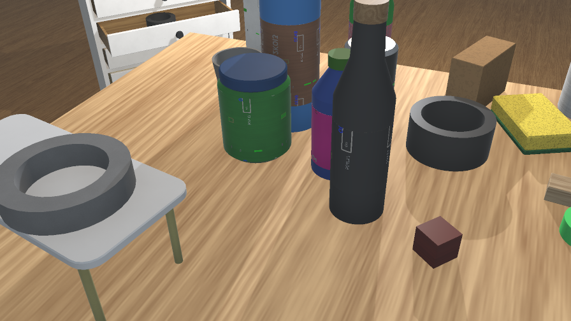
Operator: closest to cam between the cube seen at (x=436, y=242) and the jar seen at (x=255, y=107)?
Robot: The cube.
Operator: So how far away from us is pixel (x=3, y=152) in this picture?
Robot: 50.8cm.
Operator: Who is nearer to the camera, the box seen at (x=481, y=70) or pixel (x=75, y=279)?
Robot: Pixel (x=75, y=279).
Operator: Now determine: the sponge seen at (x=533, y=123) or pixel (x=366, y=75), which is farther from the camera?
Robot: The sponge seen at (x=533, y=123).
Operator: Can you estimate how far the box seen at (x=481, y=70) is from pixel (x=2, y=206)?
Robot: 57.9cm.
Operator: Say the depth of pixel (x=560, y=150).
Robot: 65.7cm.
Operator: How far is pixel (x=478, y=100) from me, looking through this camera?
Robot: 72.8cm.
